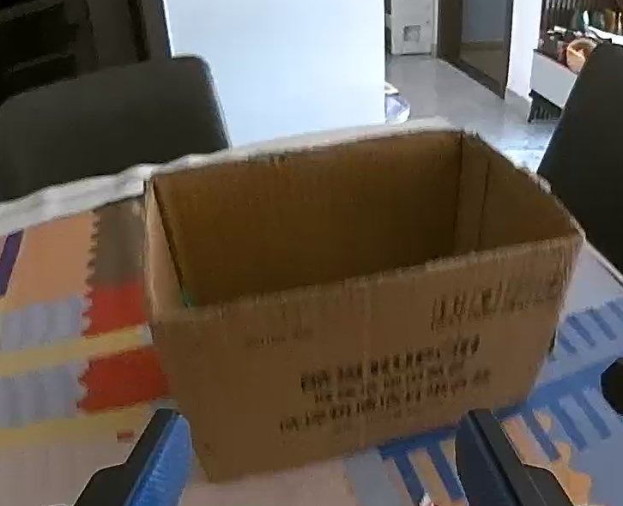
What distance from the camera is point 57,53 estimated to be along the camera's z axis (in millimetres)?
2812

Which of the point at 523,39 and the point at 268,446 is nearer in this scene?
the point at 268,446

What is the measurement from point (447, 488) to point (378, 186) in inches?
8.30

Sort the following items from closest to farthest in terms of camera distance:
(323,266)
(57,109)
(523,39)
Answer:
(323,266) < (57,109) < (523,39)

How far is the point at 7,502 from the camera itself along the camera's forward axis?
29.6 cm

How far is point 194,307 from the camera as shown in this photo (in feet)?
1.29

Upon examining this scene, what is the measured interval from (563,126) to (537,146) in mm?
1629

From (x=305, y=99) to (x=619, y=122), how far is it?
0.92 metres

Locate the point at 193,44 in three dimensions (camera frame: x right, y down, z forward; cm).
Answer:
(-31.0, -55.1, 129.0)

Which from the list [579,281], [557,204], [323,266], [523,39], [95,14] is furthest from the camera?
[523,39]

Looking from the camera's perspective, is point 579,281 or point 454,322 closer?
point 454,322

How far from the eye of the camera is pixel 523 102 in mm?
2561

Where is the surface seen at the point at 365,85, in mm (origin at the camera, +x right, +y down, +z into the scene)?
(157, -491, 1482)

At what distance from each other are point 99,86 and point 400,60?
9.970 ft

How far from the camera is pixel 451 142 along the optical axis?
0.36m

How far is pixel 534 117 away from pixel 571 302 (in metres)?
2.42

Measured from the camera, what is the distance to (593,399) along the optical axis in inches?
13.34

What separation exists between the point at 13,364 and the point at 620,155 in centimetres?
85.4

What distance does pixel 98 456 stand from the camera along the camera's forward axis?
32.8 centimetres

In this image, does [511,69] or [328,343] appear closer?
[328,343]

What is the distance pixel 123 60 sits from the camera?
1428 mm

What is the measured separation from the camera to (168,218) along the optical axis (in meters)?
0.35

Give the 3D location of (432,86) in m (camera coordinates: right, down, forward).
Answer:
(0.717, -1.002, 2.986)
